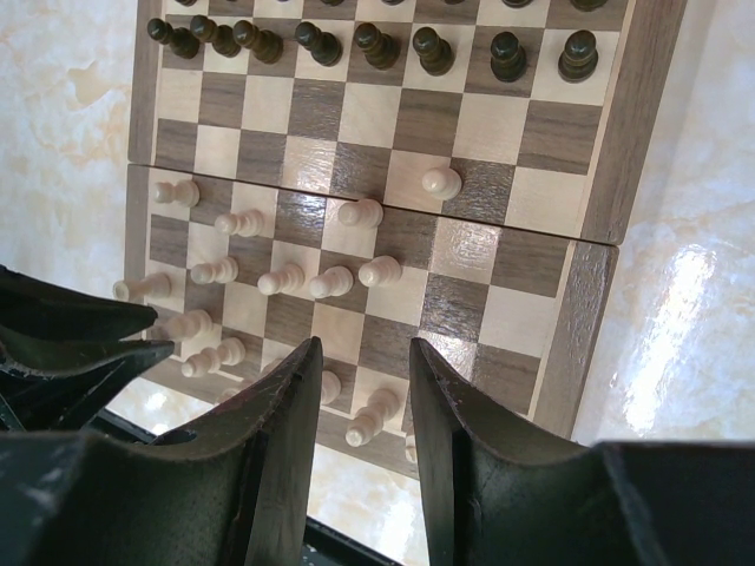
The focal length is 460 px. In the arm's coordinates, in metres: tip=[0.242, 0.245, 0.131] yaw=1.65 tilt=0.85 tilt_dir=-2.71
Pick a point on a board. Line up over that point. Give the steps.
Board: at (546, 150)
Where the gripper would land: (435, 312)
Gap right in the image: about 0.051 m
Gap up in the image: about 0.076 m
Image right, in the arm's axes = (cos(yaw), sin(yaw)) = (cos(1.65), sin(1.65)) = (-0.079, 0.997)
Image up, in the arm's axes = (-sin(yaw), cos(yaw)) = (-0.997, -0.079)
Move = gap right * image right + gap up * image up = 0.051 * (-0.079, 0.997) + 0.076 * (-0.997, -0.079) = (-0.080, 0.045) m
Goal = tip + move = (0.242, 0.245) + (-0.080, 0.045) = (0.162, 0.290) m
Length of the move = sqrt((-0.080)^2 + 0.045^2) = 0.092 m
Lined up to begin with (within 0.02 m)? 0.092 >= 0.02, so no
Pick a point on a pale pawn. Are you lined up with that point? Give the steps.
Pale pawn: at (156, 285)
Where the gripper would land: (435, 312)
Gap right in the image: about -0.175 m
Gap up in the image: about 0.007 m
Image right, in the arm's axes = (cos(yaw), sin(yaw)) = (cos(1.65), sin(1.65)) = (-0.079, 0.997)
Image up, in the arm's axes = (-sin(yaw), cos(yaw)) = (-0.997, -0.079)
Move = gap right * image right + gap up * image up = -0.175 * (-0.079, 0.997) + 0.007 * (-0.997, -0.079) = (0.007, -0.175) m
Goal = tip + move = (0.242, 0.245) + (0.007, -0.175) = (0.249, 0.070) m
Length of the move = sqrt(0.007^2 + (-0.175)^2) = 0.175 m
Lined up (within 0.02 m)? 0.175 >= 0.02, so no
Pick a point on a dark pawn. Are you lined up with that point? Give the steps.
Dark pawn: at (326, 50)
Where the gripper would land: (435, 312)
Gap right in the image: about -0.052 m
Gap up in the image: about 0.129 m
Image right, in the arm's axes = (cos(yaw), sin(yaw)) = (cos(1.65), sin(1.65)) = (-0.079, 0.997)
Image up, in the arm's axes = (-sin(yaw), cos(yaw)) = (-0.997, -0.079)
Move = gap right * image right + gap up * image up = -0.052 * (-0.079, 0.997) + 0.129 * (-0.997, -0.079) = (-0.125, -0.062) m
Goal = tip + move = (0.242, 0.245) + (-0.125, -0.062) = (0.117, 0.183) m
Length of the move = sqrt((-0.125)^2 + (-0.062)^2) = 0.140 m
Lined up (within 0.02 m)? 0.140 >= 0.02, so no
